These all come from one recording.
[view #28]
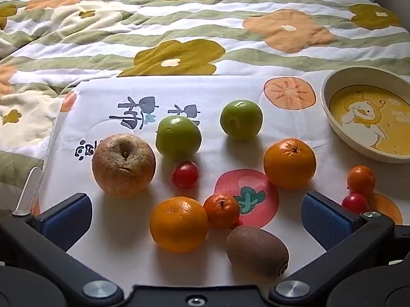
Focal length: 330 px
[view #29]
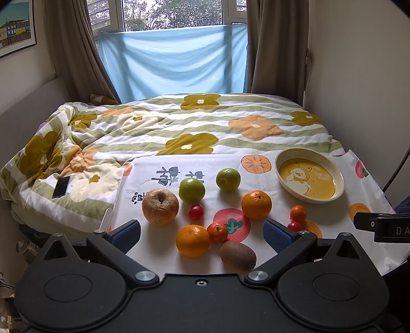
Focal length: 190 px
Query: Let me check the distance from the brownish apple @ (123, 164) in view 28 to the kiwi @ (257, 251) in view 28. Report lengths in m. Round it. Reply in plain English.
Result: The Euclidean distance from the brownish apple @ (123, 164) in view 28 to the kiwi @ (257, 251) in view 28 measures 0.16 m.
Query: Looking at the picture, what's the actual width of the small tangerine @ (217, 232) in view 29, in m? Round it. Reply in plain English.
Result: The width of the small tangerine @ (217, 232) in view 29 is 0.03 m.
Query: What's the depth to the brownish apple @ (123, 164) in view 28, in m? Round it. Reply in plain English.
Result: The camera is separated from the brownish apple @ (123, 164) in view 28 by 0.33 m.
